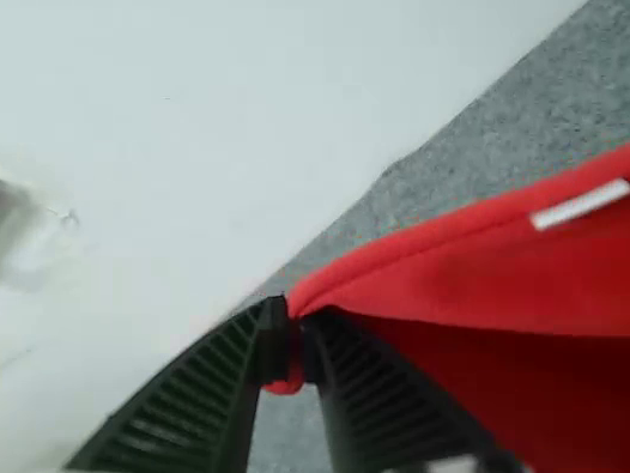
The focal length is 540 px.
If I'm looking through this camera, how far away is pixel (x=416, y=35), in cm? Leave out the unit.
40.3
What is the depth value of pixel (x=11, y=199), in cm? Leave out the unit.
49.2
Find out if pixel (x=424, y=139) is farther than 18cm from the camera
Yep.
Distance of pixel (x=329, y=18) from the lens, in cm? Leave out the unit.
39.6
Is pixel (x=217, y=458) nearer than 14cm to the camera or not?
Yep.
